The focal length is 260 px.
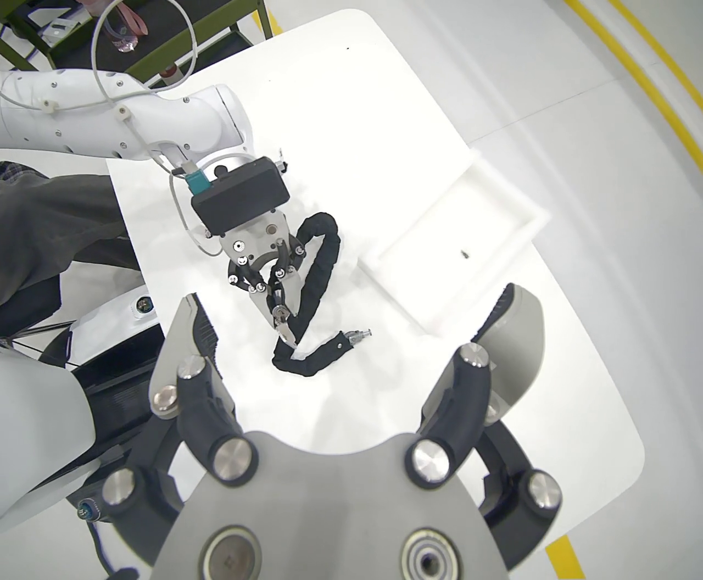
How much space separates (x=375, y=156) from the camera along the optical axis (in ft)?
1.484

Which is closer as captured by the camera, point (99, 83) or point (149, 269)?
point (99, 83)

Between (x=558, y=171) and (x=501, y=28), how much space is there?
0.854m

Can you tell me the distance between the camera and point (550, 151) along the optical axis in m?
1.106

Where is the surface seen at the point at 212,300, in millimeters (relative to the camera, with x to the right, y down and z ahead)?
(-203, 31, 424)

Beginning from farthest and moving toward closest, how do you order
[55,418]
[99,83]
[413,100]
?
[413,100], [55,418], [99,83]

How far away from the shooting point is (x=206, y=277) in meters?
0.431

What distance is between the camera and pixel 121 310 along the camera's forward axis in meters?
0.705

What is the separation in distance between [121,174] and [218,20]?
632mm

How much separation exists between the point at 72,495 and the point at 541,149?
206.7 centimetres

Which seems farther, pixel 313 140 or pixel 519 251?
pixel 313 140

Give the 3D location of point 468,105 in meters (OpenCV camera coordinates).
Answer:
(0.604, -0.816, 1.160)

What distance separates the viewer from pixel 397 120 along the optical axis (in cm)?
46.1

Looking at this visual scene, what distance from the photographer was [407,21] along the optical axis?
1.248 m

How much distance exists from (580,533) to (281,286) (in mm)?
1453

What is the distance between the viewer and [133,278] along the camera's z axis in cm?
107.2

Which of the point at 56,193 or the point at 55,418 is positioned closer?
the point at 55,418

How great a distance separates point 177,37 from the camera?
0.698 meters

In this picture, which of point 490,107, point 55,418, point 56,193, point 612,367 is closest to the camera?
point 55,418

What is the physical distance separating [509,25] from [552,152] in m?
0.785

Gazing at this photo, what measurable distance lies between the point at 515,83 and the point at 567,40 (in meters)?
0.502

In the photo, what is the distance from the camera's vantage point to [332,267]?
16.24 inches

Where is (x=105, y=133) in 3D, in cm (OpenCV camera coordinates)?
(-22.3, -14.2, 23.9)
